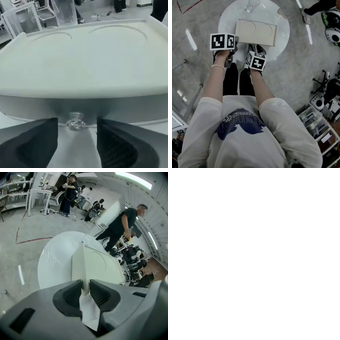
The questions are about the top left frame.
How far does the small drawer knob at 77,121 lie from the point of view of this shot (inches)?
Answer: The range from the camera to the small drawer knob at 77,121 is 4.0 in.
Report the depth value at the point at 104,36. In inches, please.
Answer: The distance from the camera to the point at 104,36 is 5.0 in.
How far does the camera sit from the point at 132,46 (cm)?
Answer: Along the camera's viewing axis, the point at 132,46 is 10.5 cm out.
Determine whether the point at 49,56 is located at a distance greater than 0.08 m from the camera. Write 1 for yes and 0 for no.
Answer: 1
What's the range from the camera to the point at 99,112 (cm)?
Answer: Along the camera's viewing axis, the point at 99,112 is 10.0 cm out.
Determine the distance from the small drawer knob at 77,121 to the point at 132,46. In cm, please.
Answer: The real-world distance between the small drawer knob at 77,121 and the point at 132,46 is approximately 9.7 cm.
